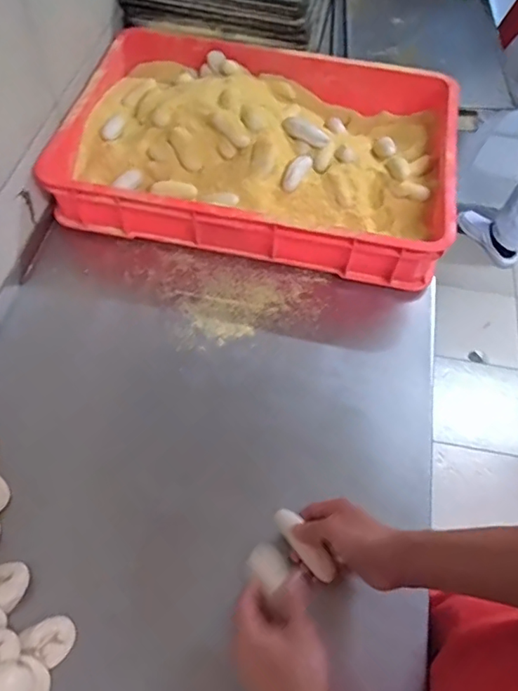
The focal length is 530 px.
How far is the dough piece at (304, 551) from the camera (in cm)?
57.0
